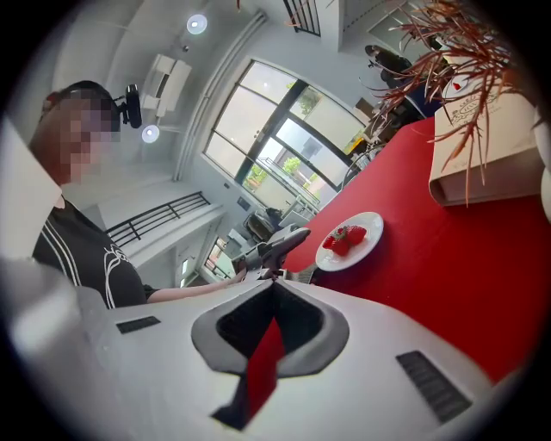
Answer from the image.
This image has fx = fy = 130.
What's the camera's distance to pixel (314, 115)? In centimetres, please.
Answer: approximately 284.5 cm
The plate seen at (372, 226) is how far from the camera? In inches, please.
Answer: approximately 8.9 in
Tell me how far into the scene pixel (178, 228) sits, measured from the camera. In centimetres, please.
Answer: approximately 308.1 cm
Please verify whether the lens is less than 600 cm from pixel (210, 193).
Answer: yes
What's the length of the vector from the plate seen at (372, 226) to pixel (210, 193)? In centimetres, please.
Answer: approximately 511.5 cm
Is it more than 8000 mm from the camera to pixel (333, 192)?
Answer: no
